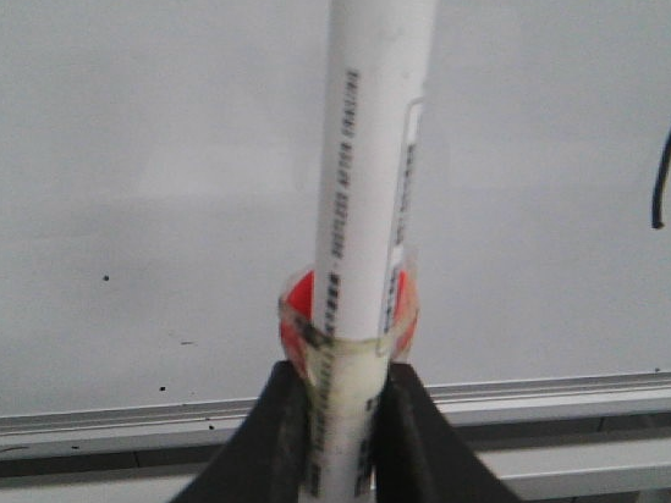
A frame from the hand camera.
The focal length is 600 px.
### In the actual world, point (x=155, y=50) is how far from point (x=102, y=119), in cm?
2.5 cm

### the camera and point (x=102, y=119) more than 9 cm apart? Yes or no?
yes

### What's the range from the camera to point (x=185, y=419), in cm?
23.2 cm

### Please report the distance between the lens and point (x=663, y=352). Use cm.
23.4 cm

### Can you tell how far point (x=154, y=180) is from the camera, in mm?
173 mm

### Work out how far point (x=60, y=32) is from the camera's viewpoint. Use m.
0.148 m

